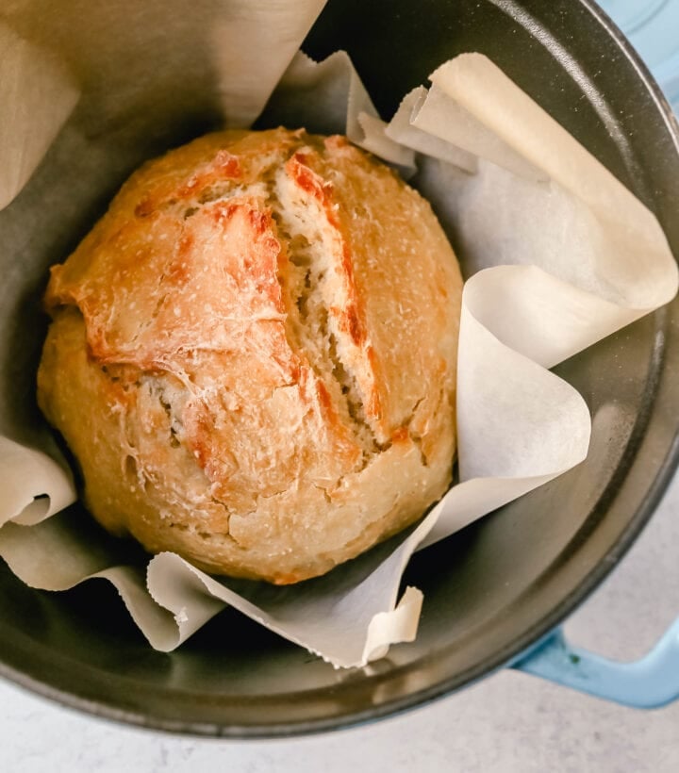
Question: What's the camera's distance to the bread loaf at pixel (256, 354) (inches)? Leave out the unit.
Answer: 19.9

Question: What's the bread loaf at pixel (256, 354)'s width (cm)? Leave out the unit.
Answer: 18.0

